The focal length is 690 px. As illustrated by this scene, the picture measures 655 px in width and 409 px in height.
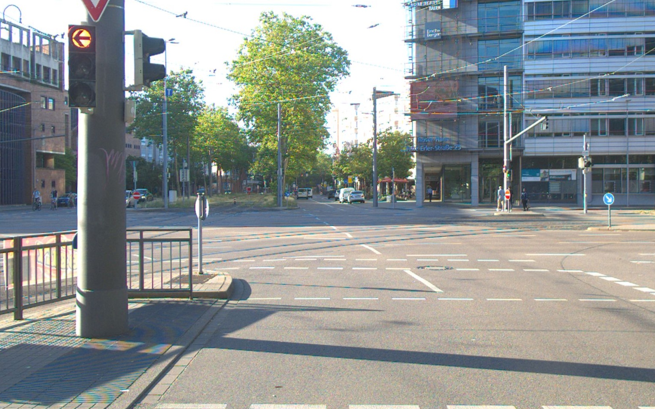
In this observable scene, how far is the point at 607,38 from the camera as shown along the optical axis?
58.5 m

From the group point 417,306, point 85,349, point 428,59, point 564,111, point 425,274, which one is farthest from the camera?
point 428,59

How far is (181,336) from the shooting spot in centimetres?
748

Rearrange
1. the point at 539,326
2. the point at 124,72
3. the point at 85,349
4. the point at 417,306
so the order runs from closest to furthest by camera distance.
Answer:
the point at 85,349
the point at 124,72
the point at 539,326
the point at 417,306

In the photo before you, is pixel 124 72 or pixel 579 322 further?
pixel 579 322

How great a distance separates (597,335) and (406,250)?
10.7 meters

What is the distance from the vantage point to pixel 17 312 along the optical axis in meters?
8.55

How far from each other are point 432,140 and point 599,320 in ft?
181

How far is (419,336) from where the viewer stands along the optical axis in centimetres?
755

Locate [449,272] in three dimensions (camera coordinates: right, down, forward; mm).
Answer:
(2345, 1255, 13338)

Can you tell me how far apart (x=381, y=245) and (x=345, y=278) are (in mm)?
7756

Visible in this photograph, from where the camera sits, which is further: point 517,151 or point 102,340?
point 517,151

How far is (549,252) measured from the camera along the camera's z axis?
678 inches

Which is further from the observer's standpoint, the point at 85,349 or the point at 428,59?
the point at 428,59

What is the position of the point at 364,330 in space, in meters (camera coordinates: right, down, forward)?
(0.42, 1.36, 7.86)

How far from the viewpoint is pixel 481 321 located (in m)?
8.28

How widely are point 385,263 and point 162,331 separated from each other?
314 inches

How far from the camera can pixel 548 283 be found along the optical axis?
1182cm

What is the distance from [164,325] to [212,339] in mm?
797

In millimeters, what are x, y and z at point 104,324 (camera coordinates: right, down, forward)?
(-2337, 1202, 7376)

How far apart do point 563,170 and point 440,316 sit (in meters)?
56.5

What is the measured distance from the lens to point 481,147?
61337mm

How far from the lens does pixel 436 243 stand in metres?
19.9
